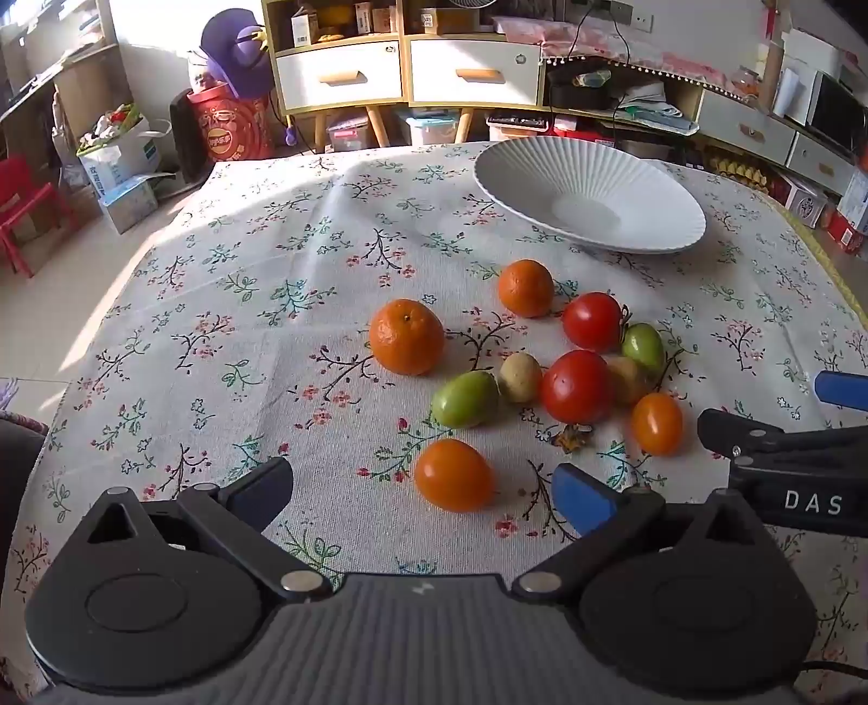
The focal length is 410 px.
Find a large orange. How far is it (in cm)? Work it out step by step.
Pixel: (408, 339)
Edge pixels: (369, 332), (444, 342)
Apparent size = √((444 - 369)² + (342 - 332)²) = 76 px
True size ≈ 4.0 cm
Distance from the camera = focal length · true size / apparent size = 410 · 4.0 / 76 = 21.6 cm
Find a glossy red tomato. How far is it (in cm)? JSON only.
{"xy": [576, 392], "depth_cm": 18.5}
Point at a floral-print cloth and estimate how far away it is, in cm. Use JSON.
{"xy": [230, 356], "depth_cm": 24.2}
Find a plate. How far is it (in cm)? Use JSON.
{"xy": [595, 194], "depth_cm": 33.3}
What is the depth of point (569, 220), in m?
0.31
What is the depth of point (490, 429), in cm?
20.5
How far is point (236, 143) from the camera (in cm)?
105.9
